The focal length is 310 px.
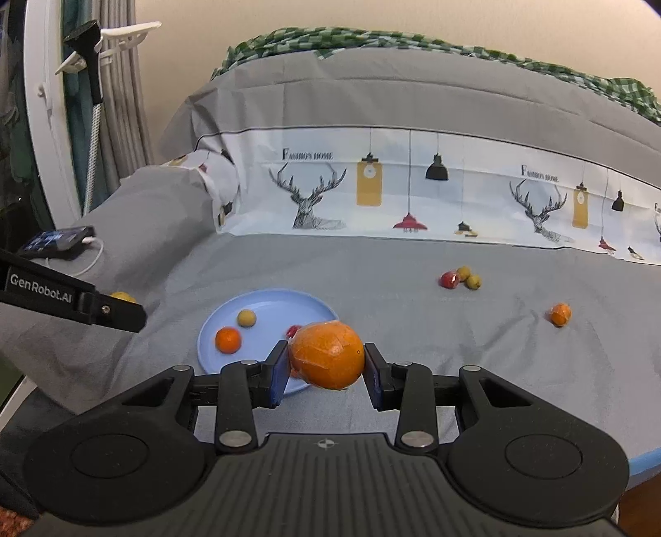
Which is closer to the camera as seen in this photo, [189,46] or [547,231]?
[547,231]

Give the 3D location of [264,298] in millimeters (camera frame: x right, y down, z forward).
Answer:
(-99, 33, 479)

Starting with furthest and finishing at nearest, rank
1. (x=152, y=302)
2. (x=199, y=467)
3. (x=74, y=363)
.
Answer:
(x=152, y=302)
(x=74, y=363)
(x=199, y=467)

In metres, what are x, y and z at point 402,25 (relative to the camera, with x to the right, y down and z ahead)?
(0.218, -0.725, 0.653)

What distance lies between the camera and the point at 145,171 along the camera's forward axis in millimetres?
583

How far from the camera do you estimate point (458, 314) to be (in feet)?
1.504

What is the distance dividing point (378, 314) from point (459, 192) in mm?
430

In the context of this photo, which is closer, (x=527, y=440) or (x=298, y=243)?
(x=527, y=440)

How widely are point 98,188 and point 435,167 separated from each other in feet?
3.272

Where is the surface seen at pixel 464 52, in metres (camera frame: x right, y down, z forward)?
(0.379, -0.621, 0.623)

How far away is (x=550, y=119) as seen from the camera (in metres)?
0.576

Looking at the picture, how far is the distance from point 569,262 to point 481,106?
1.420 feet

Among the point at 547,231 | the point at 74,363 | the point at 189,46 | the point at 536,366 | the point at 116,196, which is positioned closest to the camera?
the point at 74,363

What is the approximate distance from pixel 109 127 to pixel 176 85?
0.967ft

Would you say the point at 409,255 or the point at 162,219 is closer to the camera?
the point at 162,219

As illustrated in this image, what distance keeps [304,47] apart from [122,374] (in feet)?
2.743

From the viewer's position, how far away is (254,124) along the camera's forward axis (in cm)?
70.4

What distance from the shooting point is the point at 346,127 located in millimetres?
686

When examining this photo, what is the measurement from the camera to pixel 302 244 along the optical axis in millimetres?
652

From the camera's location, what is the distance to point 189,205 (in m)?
0.564

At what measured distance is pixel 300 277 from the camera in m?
0.548

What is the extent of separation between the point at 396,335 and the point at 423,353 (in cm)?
5.0

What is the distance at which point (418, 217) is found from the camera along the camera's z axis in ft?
2.341
